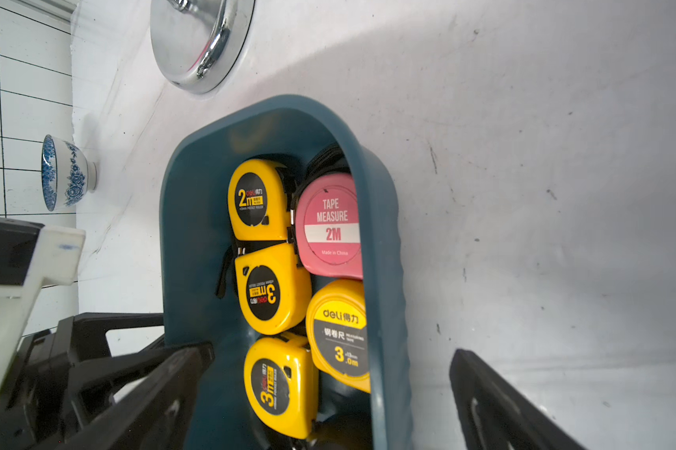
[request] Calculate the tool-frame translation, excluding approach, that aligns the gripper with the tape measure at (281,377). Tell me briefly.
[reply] Roughly 29 mm to the left and 73 mm down.
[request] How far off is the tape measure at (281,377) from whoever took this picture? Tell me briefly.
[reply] I'd estimate 168 mm.
